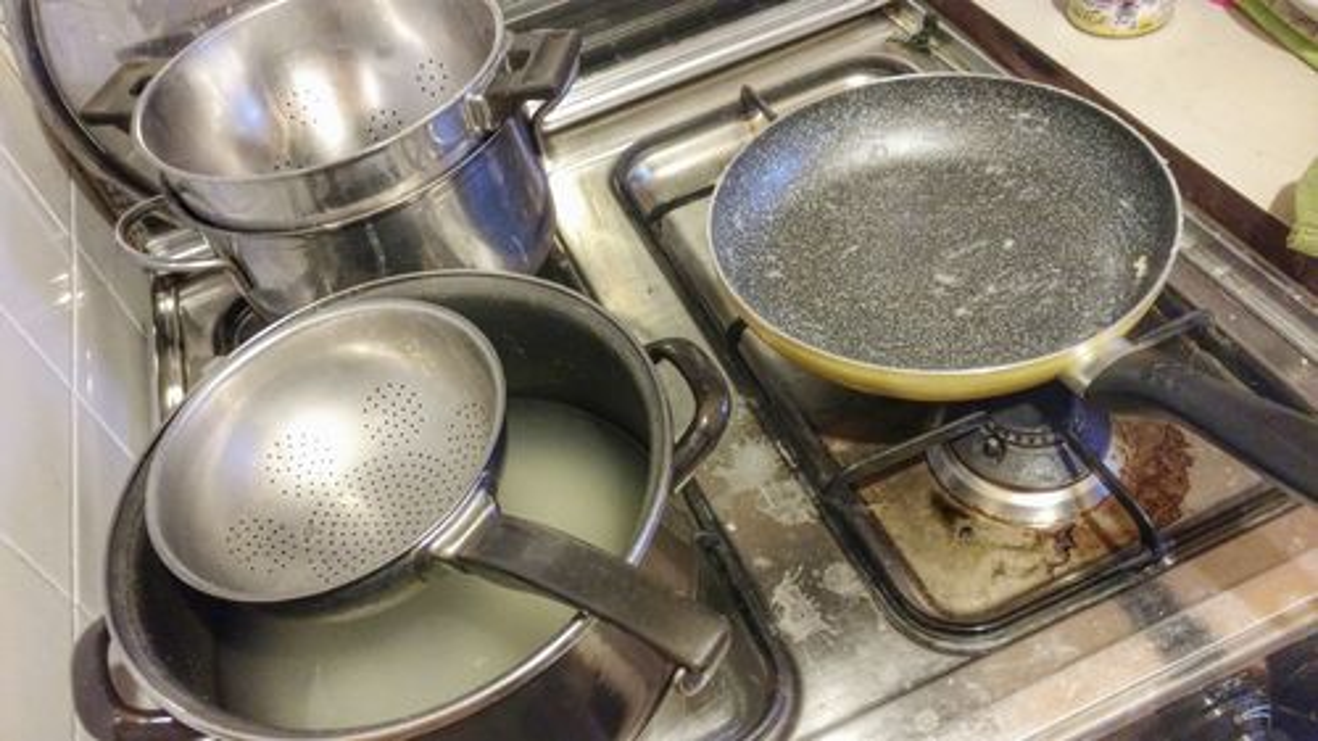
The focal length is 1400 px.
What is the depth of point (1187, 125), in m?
0.969
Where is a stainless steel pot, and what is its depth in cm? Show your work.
Pixel: (380, 238)
Edge pixels: (143, 265), (549, 201)
Size in pixels = sqrt((549 - 143)**2 + (265 - 201)**2) = 411 px
Physical size ~ 25.1 cm
Distance from the camera = focal length * physical size / size in pixels = 1400 * 25.1 / 411 = 85.5 cm
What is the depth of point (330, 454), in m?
0.752
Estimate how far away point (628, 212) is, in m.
1.015
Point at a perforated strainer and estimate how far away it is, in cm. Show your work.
Pixel: (372, 478)
Edge pixels: (177, 415), (726, 626)
Size in pixels = sqrt((726 - 177)**2 + (626 - 415)**2) = 588 px
Physical size ~ 30.9 cm
Distance from the camera = focal length * physical size / size in pixels = 1400 * 30.9 / 588 = 73.6 cm
